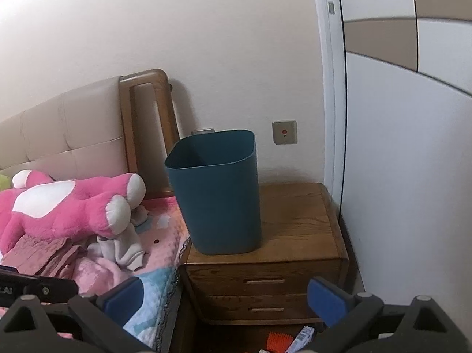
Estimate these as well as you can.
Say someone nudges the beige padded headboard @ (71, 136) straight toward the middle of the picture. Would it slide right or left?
right
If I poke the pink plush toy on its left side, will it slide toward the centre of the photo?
yes
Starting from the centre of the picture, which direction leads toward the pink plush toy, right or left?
left
